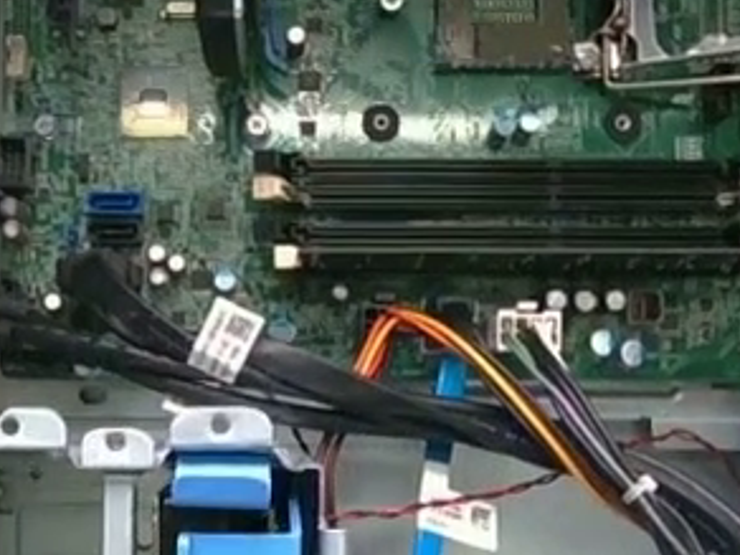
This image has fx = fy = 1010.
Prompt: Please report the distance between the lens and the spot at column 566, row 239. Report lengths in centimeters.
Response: 31.4cm.

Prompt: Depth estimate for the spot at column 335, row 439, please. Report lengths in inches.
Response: 10.2in.

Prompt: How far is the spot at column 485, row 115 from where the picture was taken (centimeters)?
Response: 32.8cm.

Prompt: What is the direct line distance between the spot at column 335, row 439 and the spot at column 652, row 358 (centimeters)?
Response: 11.5cm.

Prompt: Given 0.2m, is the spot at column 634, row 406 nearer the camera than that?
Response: No.

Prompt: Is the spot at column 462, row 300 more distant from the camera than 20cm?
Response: Yes.

